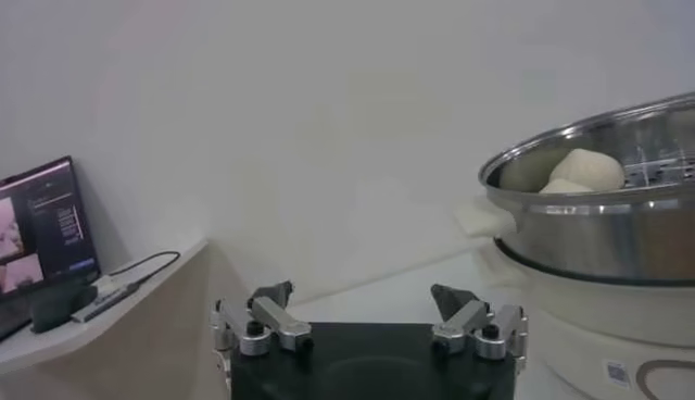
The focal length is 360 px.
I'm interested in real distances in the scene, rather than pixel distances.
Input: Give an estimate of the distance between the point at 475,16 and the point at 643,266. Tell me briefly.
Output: Around 20.2 inches.
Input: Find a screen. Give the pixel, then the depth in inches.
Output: 42,230, 27.6 inches
